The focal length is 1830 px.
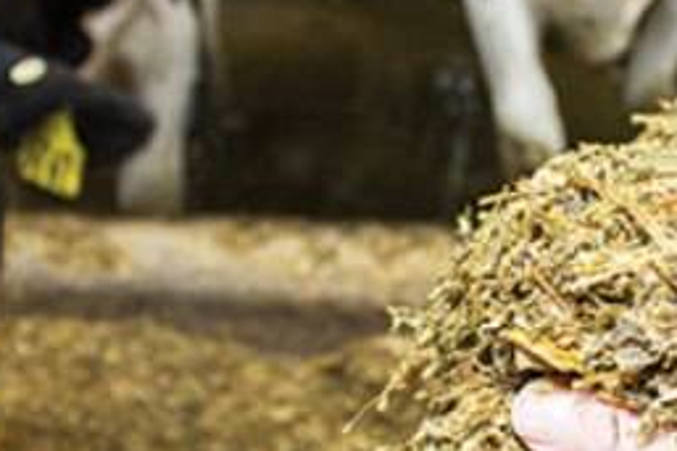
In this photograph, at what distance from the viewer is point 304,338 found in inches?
136

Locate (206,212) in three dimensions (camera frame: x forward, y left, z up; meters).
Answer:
(4.80, 0.34, 0.03)

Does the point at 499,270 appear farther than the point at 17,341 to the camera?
No

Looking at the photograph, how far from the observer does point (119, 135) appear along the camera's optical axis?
3066 millimetres

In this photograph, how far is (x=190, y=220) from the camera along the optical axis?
3739mm

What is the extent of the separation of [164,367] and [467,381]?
6.64 feet

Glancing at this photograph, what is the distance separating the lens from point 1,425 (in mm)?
3301

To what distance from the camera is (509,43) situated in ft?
13.9

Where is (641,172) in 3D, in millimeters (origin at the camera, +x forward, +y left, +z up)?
(1535, -256, 45)

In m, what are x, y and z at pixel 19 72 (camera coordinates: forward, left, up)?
(2.94, 0.50, 0.24)

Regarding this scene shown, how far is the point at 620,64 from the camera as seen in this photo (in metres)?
5.10

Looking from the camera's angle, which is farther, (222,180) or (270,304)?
(222,180)

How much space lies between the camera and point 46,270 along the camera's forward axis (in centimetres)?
361

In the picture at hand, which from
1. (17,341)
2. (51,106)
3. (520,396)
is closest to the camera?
(520,396)

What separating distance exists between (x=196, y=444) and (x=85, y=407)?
0.25 metres

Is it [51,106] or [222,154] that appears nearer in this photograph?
[51,106]

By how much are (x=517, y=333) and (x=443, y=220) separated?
3.28m

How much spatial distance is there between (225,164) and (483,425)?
3696 millimetres

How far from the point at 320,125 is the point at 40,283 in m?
1.81

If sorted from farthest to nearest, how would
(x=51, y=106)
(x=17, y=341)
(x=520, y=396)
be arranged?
(x=17, y=341) > (x=51, y=106) > (x=520, y=396)

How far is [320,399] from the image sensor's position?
330 centimetres

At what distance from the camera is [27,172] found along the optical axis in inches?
121

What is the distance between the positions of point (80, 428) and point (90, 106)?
631 mm
